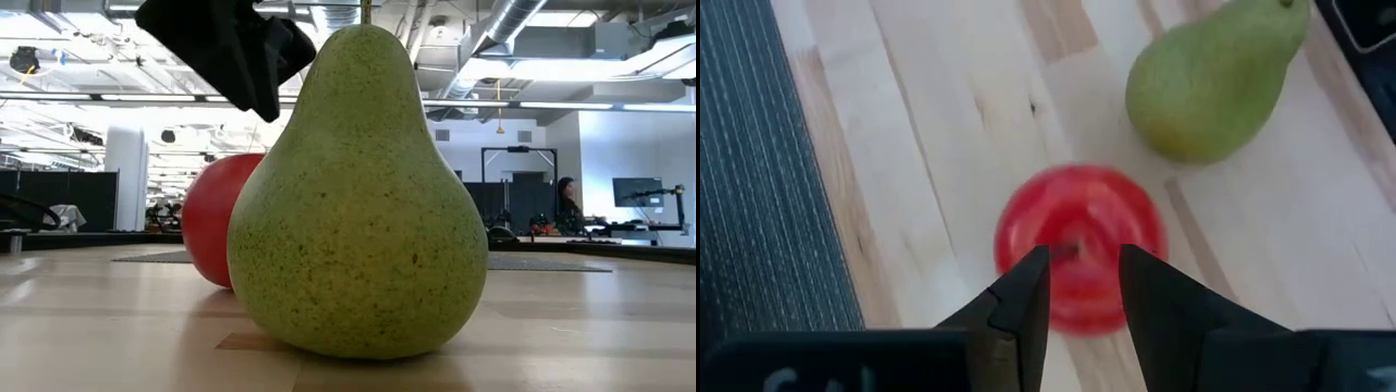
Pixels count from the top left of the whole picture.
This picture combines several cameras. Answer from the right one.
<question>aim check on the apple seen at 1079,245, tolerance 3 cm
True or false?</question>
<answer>True.</answer>
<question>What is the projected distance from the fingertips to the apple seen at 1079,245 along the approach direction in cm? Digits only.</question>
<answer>3.4</answer>
